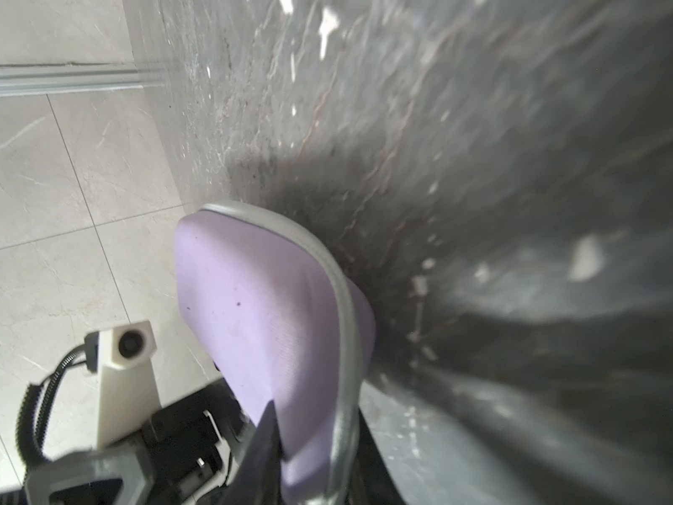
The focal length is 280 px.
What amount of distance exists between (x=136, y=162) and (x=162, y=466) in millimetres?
637

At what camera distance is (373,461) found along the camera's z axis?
2.66 inches

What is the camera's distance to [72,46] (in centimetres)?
49.5

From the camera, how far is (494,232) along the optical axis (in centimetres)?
6.0

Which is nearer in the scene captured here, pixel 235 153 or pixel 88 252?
pixel 235 153

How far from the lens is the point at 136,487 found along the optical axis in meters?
0.149

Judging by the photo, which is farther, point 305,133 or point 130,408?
point 130,408

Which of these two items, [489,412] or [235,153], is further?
[235,153]

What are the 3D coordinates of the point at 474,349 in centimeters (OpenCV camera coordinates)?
(3.4, 2.3, 7.3)

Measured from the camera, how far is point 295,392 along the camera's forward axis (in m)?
0.075

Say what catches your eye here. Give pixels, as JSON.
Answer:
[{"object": "sleeve", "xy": [260, 328]}]

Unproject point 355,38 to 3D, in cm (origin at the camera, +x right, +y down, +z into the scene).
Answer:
(0.5, -5.2, 7.4)

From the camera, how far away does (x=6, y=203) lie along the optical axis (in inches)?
19.82

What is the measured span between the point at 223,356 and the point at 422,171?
0.127m

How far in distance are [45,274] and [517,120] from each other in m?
0.781

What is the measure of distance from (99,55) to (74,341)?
0.541 m

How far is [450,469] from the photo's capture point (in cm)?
9.6

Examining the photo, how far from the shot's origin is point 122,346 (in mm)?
210
